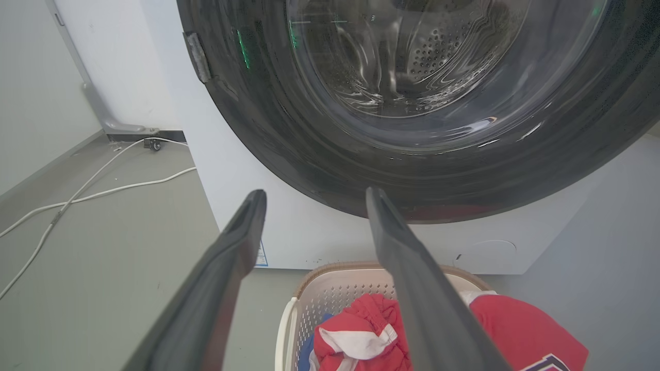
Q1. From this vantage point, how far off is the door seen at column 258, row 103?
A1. 27.6cm

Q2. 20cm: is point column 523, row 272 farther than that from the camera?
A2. yes

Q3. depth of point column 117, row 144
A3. 101.1cm

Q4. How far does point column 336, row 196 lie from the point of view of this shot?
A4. 34.2cm

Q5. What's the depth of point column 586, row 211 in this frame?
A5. 68.2cm

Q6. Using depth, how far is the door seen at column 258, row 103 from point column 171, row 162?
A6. 80.3cm

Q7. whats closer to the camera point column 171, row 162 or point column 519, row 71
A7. point column 519, row 71

